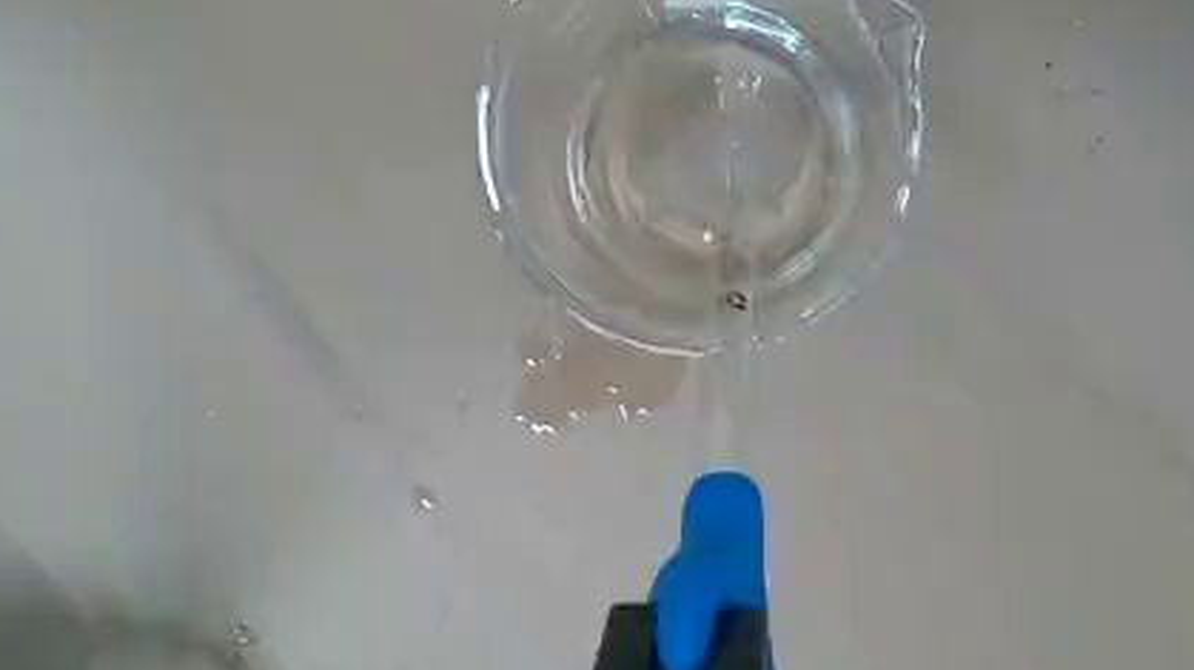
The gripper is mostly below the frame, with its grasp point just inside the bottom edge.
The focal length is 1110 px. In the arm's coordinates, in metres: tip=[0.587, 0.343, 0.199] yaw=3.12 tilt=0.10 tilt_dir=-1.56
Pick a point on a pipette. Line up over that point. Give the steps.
Pipette: pixel (730, 400)
Where the gripper would land: (730, 437)
Offset right in the picture ≈ 0.000 m
Offset up in the picture ≈ 0.011 m
Picture right, in the arm's axes = (cos(yaw), sin(yaw)) = (cos(3.12), sin(3.12)) = (-1.000, 0.022)
Picture up, in the arm's axes = (-sin(yaw), cos(yaw)) = (-0.022, -1.000)
Move = offset right · picture right + offset up · picture up = 0.000 · (-1.000, 0.022) + 0.011 · (-0.022, -1.000) = (0.000, -0.011) m
New position = tip + move = (0.587, 0.343) + (0.000, -0.011) = (0.587, 0.332) m
Distance to move = √(0.000² + (-0.011)²) = 0.011 m
Already lined up (within 0.02 m)? 0.011 < 0.02, so yes
